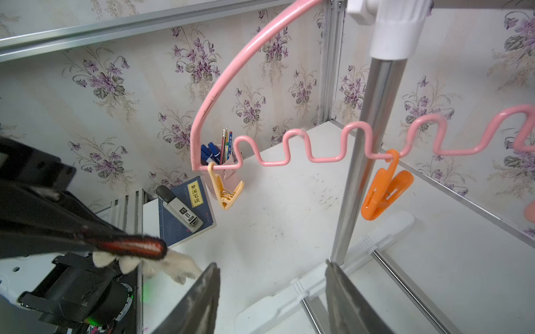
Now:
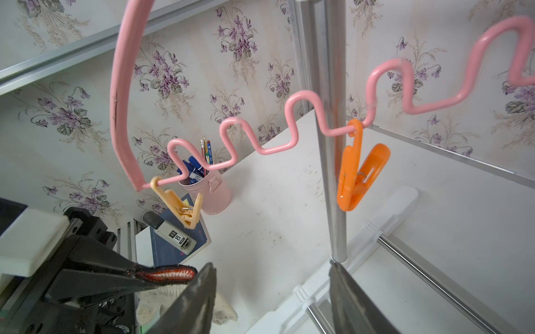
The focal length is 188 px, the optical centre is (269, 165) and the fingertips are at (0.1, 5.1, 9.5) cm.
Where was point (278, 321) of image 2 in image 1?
[274, 305]
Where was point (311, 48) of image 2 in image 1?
[368, 91]
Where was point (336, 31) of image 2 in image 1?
[392, 84]
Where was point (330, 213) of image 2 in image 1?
[342, 220]
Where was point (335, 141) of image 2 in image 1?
[366, 161]
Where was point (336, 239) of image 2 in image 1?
[340, 244]
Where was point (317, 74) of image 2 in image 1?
[368, 109]
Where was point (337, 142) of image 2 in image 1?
[368, 163]
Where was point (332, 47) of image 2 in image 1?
[385, 95]
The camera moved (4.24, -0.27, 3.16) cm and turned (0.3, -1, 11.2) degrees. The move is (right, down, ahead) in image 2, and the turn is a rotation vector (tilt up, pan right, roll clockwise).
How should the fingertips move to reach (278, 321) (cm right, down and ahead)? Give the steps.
Match in image 1: (274, 305)
Lens distortion: small, but non-square pixels can throw off triangulation
Depth by eye ≈ 27.9 cm
Right of the camera ≈ 1.3 cm
Down from the camera ≈ 21.6 cm
From the fingertips = (right, down, depth) - fingertips = (1.3, 21.6, 27.9) - (0.1, 5.1, 9.5) = (1.2, 16.5, 18.4) cm
Would closing now pinch that exact spot? no
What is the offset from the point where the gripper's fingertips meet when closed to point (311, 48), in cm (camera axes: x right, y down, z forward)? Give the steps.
Match in image 1: (368, 91)
Lens distortion: small
Without the rotation = (368, 91) rotated by (-0.3, 1, -11.2) degrees = (356, 73)
Parallax in x = 356 - 311 = 45 px
Pixels from centre = 356 - 269 = 87 px
Depth = (focal length · move right - pixels from centre · move ahead) / parallax = (188 · 4.24 - 87 · 3.16) / 45 = (797.12 - 274.92) / 45 = 522.2 / 45 = 11.6 cm
Right of the camera ≈ 2.6 cm
Down from the camera ≈ -6.8 cm
From the fingertips = (right, down, depth) - fingertips = (2.6, -6.8, 11.6) - (0.1, 5.1, 9.5) = (2.5, -11.9, 2.1) cm
Would closing now pinch that exact spot? no
